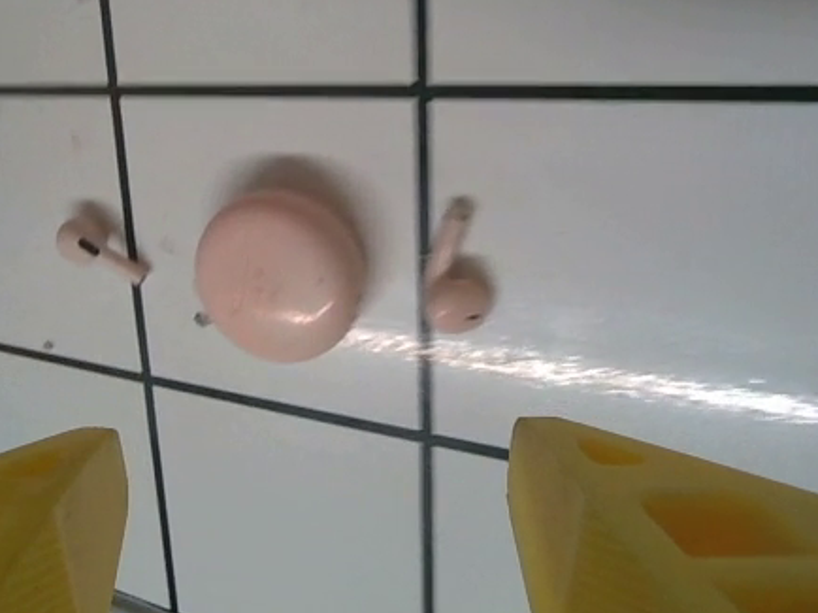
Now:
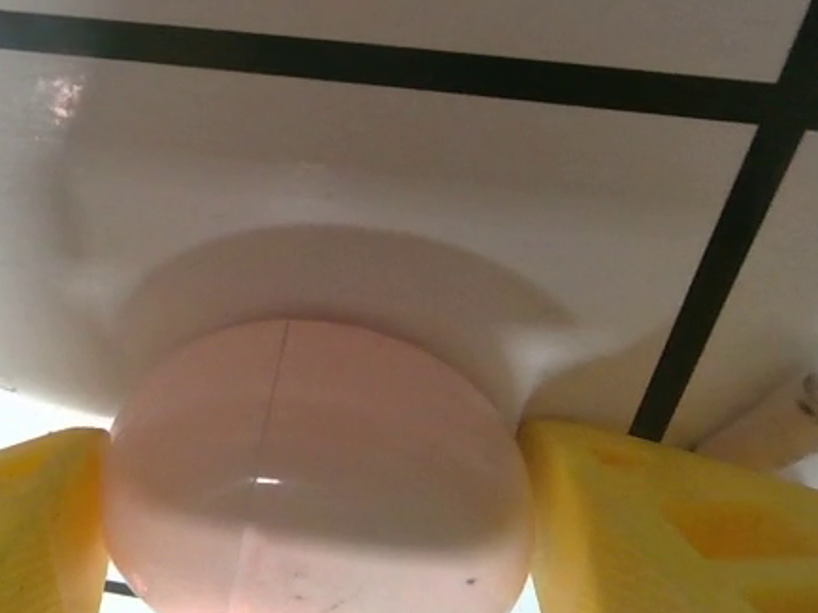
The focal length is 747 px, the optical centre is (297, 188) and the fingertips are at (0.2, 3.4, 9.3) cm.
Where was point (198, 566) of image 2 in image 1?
[225, 273]
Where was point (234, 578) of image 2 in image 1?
[238, 278]
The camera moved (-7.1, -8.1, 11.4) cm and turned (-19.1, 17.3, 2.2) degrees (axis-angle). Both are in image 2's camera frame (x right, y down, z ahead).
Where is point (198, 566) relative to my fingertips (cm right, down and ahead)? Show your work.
Match in image 1: (225, 273)
Lens distortion: small
With the camera's turn undone = (225, 273) rotated by (19.1, -17.3, -2.2) degrees = (-24, 23)
Shift in y = 23 − 566 = -543 px
Pixels from centre = 23 − 188 = -165 px
Depth = (focal length × move down − pixels from centre × move ahead) ÷ shift = (747 × (-8.1) − (-165) × 11.4) ÷ (-543) = (-6050.7 − (-1881)) ÷ (-543) = -4169.7 ÷ (-543) = 7.7 cm
Right of the camera = (x − centre x) × depth ÷ focal length = (198 − 297) × 7.7 ÷ 747 = -1.0 cm
Down from the camera = (y − centre y) × depth ÷ focal length = (566 − 188) × 7.7 ÷ 747 = 3.9 cm
From the fingertips = (right, down, depth) − fingertips = (-1.0, 3.9, 7.7) − (0.2, 3.4, 9.3) = (-1.2, 0.5, -1.6) cm
Between the fingers? yes
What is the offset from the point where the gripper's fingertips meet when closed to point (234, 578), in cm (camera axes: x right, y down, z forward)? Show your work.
Match in image 1: (238, 278)
Lens distortion: small
With the camera's turn undone = (238, 278) rotated by (19.1, -17.3, -2.2) degrees = (-8, 29)
Shift in y = 29 − 578 = -549 px
Pixels from centre = 29 − 188 = -159 px
Depth = (focal length × move down − pixels from centre × move ahead) ÷ shift = (747 × (-8.1) − (-159) × 11.4) ÷ (-549) = (-6050.7 − (-1812.6)) ÷ (-549) = -4238.1 ÷ (-549) = 7.7 cm
Right of the camera = (x − centre x) × depth ÷ focal length = (234 − 297) × 7.7 ÷ 747 = -0.6 cm
Down from the camera = (y − centre y) × depth ÷ focal length = (578 − 188) × 7.7 ÷ 747 = 4.0 cm
From the fingertips = (right, down, depth) − fingertips = (-0.6, 4.0, 7.7) − (0.2, 3.4, 9.3) = (-0.8, 0.6, -1.6) cm
Between the fingers? yes
